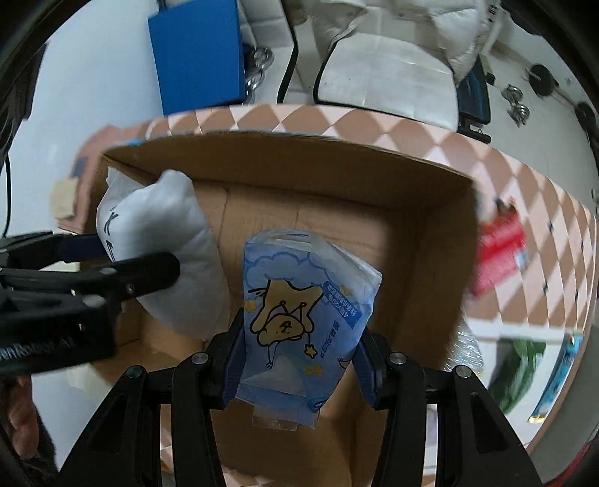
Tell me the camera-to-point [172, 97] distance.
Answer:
541 millimetres
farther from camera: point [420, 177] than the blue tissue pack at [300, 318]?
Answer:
yes
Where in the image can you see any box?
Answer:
[431, 244]
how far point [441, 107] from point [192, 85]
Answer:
736 millimetres
